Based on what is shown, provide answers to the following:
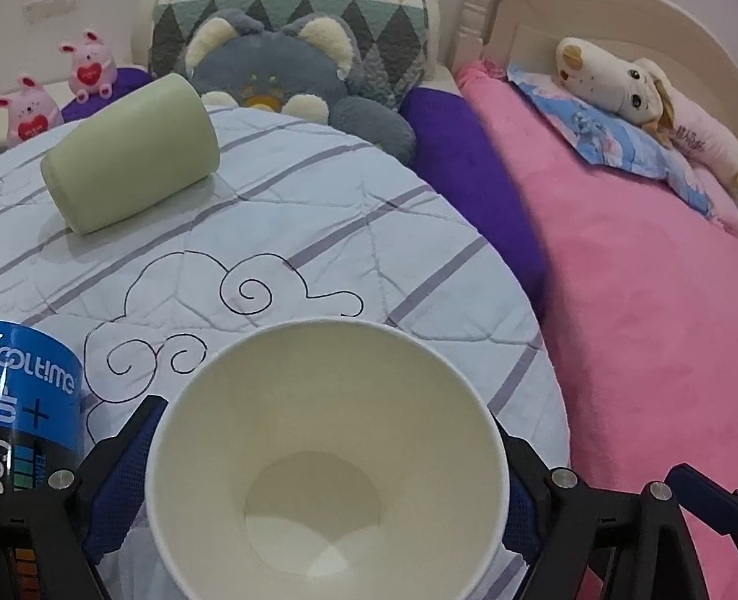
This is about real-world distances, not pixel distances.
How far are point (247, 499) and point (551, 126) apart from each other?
3.033ft

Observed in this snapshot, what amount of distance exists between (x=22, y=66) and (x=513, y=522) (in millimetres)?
1636

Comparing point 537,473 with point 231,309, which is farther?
point 231,309

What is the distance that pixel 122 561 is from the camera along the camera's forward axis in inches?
3.92

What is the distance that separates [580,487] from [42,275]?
265 mm

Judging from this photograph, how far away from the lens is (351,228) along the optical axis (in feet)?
0.74

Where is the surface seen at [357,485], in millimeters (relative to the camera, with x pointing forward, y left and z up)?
(121, 2, -64)

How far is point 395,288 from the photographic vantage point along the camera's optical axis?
0.20m

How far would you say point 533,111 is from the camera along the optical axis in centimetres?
78.8

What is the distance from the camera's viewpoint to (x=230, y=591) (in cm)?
6.1

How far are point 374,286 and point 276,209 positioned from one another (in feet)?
0.26

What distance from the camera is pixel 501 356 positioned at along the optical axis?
0.19 m

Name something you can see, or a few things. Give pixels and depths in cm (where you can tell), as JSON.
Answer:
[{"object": "pink blanket", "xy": [660, 321]}, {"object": "white paper cup", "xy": [325, 483], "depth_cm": 12.0}, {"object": "pale green cup", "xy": [133, 154], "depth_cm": 17.2}, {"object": "blue Cooltime can", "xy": [8, 414], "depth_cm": 7.8}, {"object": "striped quilt", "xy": [257, 234], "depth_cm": 21.1}]

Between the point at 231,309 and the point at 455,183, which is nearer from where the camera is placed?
the point at 231,309

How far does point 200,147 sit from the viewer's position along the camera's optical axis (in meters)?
0.20

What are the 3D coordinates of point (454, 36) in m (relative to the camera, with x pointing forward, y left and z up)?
(0.865, -0.268, 0.724)

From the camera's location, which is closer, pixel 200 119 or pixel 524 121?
pixel 200 119

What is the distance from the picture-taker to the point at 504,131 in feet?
2.31
